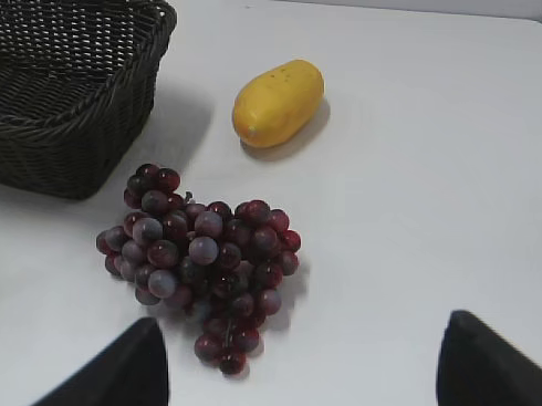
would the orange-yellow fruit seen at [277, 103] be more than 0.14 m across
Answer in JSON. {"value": false}
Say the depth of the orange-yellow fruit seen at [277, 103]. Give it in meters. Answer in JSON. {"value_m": 0.474}
